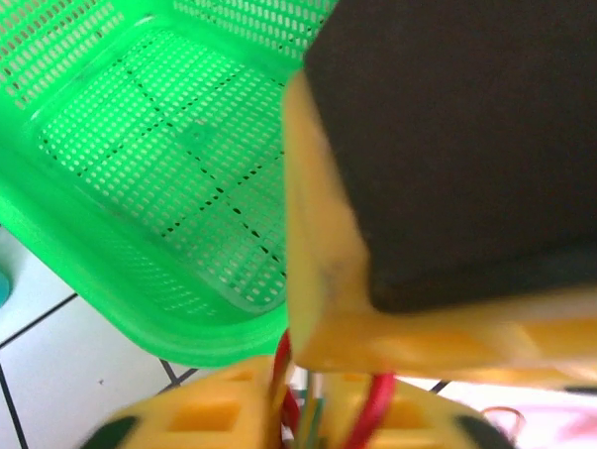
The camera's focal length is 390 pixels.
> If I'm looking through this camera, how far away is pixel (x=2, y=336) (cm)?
I'd say 28 cm.
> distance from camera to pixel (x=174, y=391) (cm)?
Roughly 7 cm from the viewpoint.
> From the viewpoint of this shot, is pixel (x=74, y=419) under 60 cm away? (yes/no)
Yes.
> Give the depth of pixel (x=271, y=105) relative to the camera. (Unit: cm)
Pixel (x=271, y=105) sits about 34 cm away.
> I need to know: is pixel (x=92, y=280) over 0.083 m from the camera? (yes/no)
Yes.
